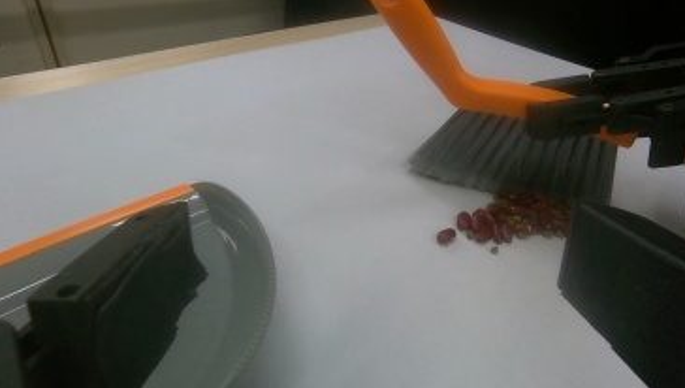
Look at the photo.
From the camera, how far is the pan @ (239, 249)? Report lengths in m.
0.215 m
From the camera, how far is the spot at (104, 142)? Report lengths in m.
0.294 m
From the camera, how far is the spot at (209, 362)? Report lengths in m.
0.173 m
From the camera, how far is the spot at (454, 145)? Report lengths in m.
0.337 m
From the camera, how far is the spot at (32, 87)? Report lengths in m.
0.383 m
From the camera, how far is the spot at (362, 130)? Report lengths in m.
0.348 m
